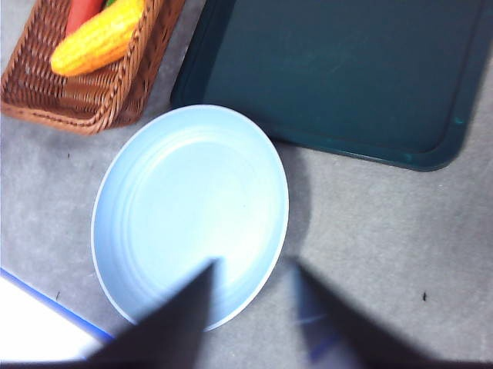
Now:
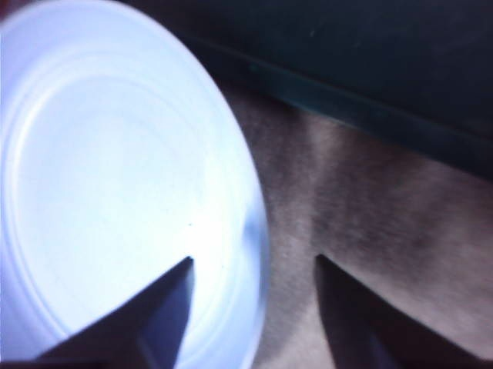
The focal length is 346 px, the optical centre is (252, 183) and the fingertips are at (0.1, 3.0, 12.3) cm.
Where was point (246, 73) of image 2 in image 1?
[274, 132]
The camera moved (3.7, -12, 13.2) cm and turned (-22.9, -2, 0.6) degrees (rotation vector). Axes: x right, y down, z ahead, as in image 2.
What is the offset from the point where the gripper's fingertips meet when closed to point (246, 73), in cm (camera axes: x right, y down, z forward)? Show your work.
Match in image 1: (274, 132)
Lens distortion: small
Without the rotation = (274, 132) rotated by (22.9, 2, -0.6) degrees = (289, -28)
Parallax in y = -28 - 73 = -101 px
Pixels from centre = -28 - 183 = -211 px
Depth = (focal length * move down - pixels from centre * move ahead) / parallax = (346 * (-12) - (-211) * 13.2) / (-101) = (-4152 - (-2785.2)) / (-101) = -1366.8 / (-101) = 13.5 cm
Right of the camera = (x - centre x) * depth / focal length = (246 - 252) * 13.5 / 346 = -0.2 cm
Down from the camera = (y - centre y) * depth / focal length = (73 - 183) * 13.5 / 346 = -4.3 cm
Offset = (right, down, depth) - fingertips = (-0.2, -4.3, 13.5) - (0.1, 3.0, 12.3) = (-0.3, -7.3, 1.2) cm
Would the fingertips close on that exact spot? no
